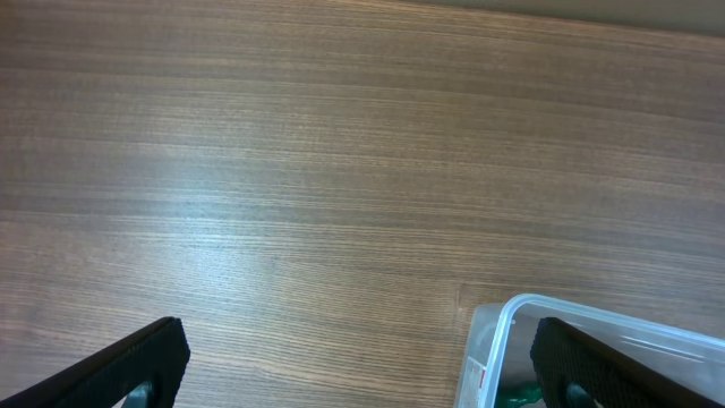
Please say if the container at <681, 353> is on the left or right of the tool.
right
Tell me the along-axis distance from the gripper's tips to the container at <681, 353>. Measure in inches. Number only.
6.1
